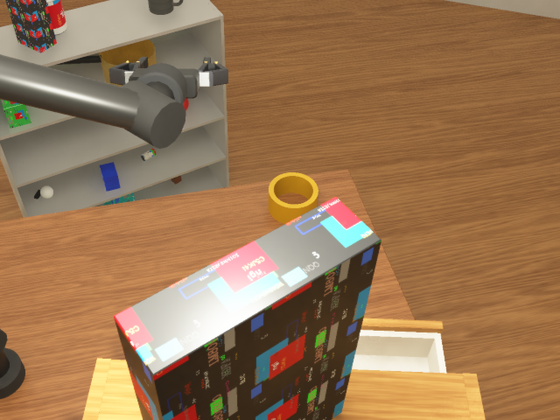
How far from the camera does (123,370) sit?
756 millimetres

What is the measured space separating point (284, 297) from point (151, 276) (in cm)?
73.4

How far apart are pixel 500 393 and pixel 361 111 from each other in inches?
54.43

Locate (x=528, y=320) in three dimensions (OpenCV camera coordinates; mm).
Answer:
(834, 372, 2195)

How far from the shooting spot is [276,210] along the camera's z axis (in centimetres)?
124.3

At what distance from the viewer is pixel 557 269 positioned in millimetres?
2344

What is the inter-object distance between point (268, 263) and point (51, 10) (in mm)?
1574

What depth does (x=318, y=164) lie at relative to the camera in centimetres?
267.0

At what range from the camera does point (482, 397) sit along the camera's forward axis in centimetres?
200.1

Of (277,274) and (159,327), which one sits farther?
(277,274)

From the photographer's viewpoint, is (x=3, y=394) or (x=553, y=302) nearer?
(x=3, y=394)

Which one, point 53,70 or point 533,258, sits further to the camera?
point 533,258

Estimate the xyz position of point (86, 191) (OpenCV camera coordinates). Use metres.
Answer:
(-0.668, -0.065, 2.251)

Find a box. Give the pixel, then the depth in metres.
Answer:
(257,326), 0.470 metres

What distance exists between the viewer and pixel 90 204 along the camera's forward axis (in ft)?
7.252

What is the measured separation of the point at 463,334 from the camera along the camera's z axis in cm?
214.9

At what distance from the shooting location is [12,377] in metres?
0.987

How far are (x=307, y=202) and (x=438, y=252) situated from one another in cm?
127.6
